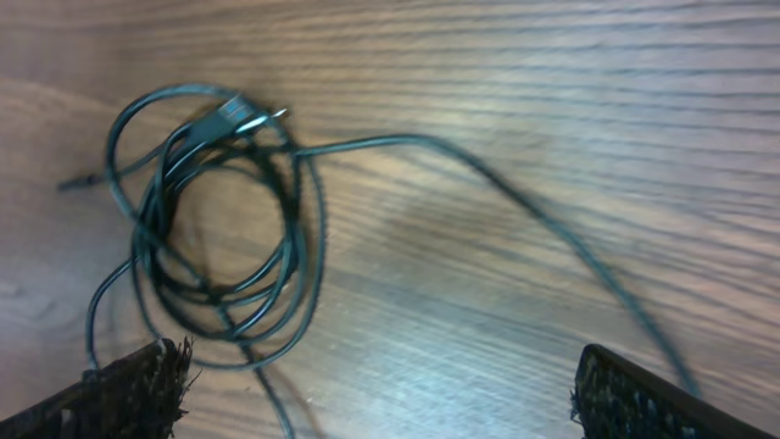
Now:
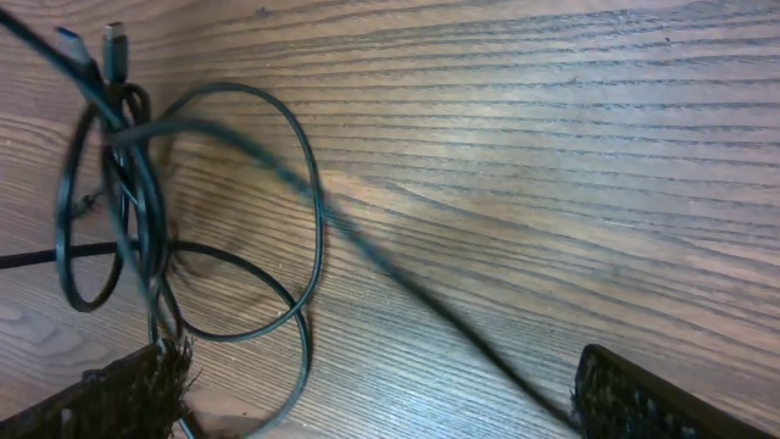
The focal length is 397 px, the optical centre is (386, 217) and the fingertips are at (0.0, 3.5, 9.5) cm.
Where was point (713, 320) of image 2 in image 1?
[736, 296]
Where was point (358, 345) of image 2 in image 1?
[366, 320]
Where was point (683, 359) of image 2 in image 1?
[702, 336]
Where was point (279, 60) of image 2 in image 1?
[286, 22]
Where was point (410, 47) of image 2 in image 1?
[426, 9]
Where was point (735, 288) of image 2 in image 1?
[760, 263]
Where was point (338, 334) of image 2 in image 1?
[345, 309]
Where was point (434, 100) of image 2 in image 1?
[451, 65]
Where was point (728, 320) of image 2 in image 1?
[751, 296]
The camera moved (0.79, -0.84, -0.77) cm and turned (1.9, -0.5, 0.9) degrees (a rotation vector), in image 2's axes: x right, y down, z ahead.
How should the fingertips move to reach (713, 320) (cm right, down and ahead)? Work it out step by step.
Same point in image 1: (736, 296)
Lens distortion: small
With the camera's turn undone = (736, 296) rotated by (-1.9, 0.5, -0.9) degrees = (746, 305)
Shift in x = 746 - 713 = 33 px
Pixels from centre = 746 - 386 = 360 px
Depth = (focal length · move right - pixels from centre · move ahead) / shift = (397 · 0.79 - 360 · (-0.77)) / 33 = (313.63 - (-277.2)) / 33 = 590.83 / 33 = 17.9 cm
Right of the camera ≈ 15.0 cm
Down from the camera ≈ 4.7 cm
From the fingertips = (right, down, depth) - fingertips = (15.0, 4.7, 17.9) - (0.0, 3.5, 9.5) = (15.0, 1.2, 8.4) cm
Is that point where the fingertips would close? no
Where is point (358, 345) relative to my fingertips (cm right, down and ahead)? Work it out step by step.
Same point in image 1: (366, 320)
Lens distortion: small
With the camera's turn undone = (366, 320) rotated by (-1.9, 0.5, -0.9) degrees = (371, 334)
Shift in x = 371 - 358 = 13 px
Pixels from centre = 371 - 386 = -15 px
Depth = (focal length · move right - pixels from centre · move ahead) / shift = (397 · 0.79 - (-15) · (-0.77)) / 13 = (313.63 - 11.55) / 13 = 302.08 / 13 = 23.2 cm
Right of the camera = (x - centre x) · depth / focal length = (358 - 386) · 23.2 / 397 = -1.6 cm
Down from the camera = (y - centre y) · depth / focal length = (345 - 217) · 23.2 / 397 = 7.5 cm
From the fingertips = (right, down, depth) - fingertips = (-1.6, 7.5, 23.2) - (0.0, 3.5, 9.5) = (-1.6, 4.0, 13.7) cm
Is that point where the fingertips would close? no
